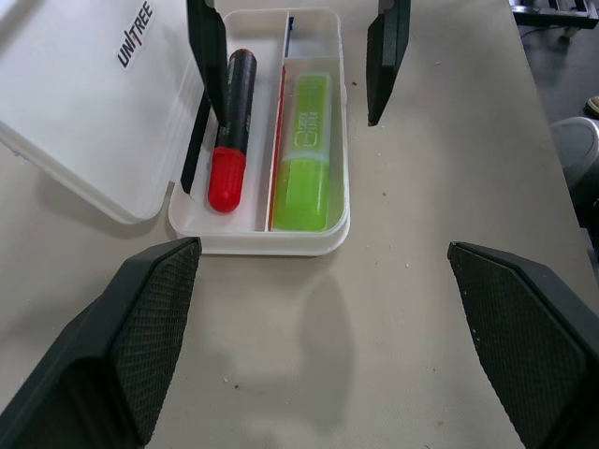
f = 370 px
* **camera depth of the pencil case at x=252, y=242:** 17 cm
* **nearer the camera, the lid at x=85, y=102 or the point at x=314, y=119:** The lid at x=85, y=102
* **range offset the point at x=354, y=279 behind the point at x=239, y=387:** 2 cm
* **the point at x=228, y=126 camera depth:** 20 cm
